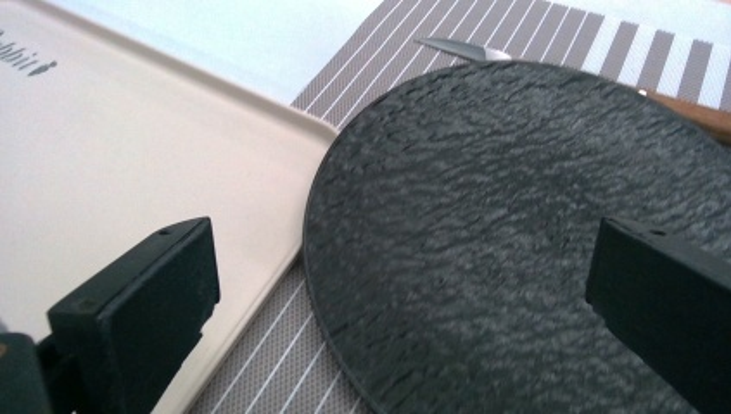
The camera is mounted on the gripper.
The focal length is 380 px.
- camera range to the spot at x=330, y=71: 10.0 inches
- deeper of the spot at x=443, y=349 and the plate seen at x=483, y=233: the plate seen at x=483, y=233
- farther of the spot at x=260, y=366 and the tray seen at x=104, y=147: the tray seen at x=104, y=147
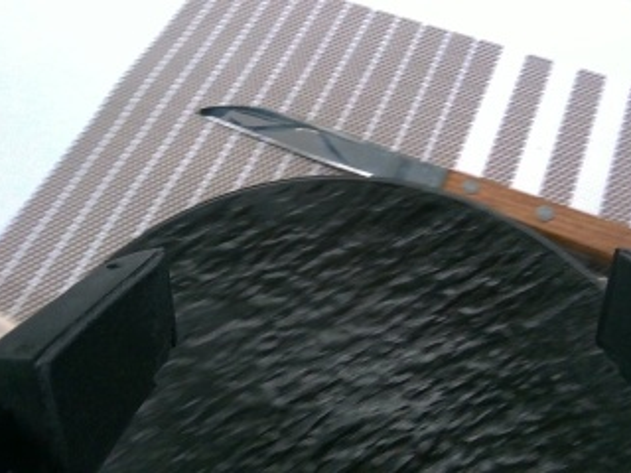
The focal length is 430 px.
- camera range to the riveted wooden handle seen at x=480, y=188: 5.9 inches
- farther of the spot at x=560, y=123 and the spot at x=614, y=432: the spot at x=560, y=123
